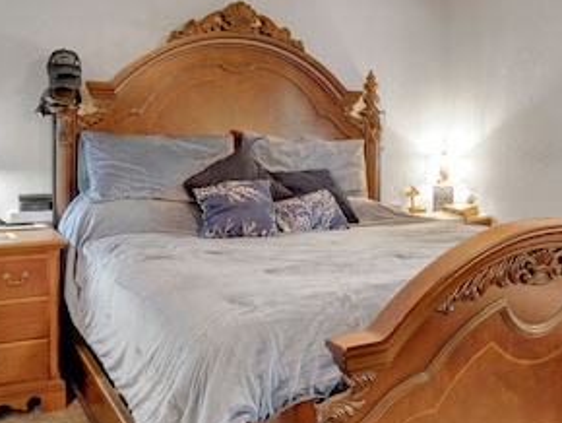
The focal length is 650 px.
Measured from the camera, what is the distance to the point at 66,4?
3.66 m

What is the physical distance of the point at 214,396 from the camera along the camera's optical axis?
5.35ft

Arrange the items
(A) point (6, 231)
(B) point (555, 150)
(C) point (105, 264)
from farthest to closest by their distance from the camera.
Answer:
(B) point (555, 150) > (A) point (6, 231) > (C) point (105, 264)

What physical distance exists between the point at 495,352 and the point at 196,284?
37.1 inches

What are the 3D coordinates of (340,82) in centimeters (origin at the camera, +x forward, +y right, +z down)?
(441, 41, -89)

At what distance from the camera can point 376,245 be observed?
284 centimetres

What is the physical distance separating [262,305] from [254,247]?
99 centimetres

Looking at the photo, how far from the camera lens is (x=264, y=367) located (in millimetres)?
1689

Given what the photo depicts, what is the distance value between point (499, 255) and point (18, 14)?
292 centimetres

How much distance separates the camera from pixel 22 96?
3618 mm

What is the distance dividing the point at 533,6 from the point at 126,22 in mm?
2645

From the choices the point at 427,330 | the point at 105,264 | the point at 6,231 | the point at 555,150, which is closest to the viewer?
the point at 427,330

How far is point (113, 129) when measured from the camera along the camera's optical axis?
3.66m

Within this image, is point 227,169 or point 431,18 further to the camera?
point 431,18

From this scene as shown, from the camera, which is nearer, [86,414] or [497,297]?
[497,297]

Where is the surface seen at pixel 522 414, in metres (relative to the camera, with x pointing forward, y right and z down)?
(2.07, 0.74, 0.61)

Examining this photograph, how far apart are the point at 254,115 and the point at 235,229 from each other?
111 centimetres

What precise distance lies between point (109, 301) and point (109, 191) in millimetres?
914

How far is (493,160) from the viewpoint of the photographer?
15.1 feet

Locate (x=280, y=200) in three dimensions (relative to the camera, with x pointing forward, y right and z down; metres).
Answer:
(3.43, 0.00, -0.07)

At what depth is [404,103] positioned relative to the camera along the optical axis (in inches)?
189

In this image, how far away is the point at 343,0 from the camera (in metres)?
4.48

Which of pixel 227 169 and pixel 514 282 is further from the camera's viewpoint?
pixel 227 169
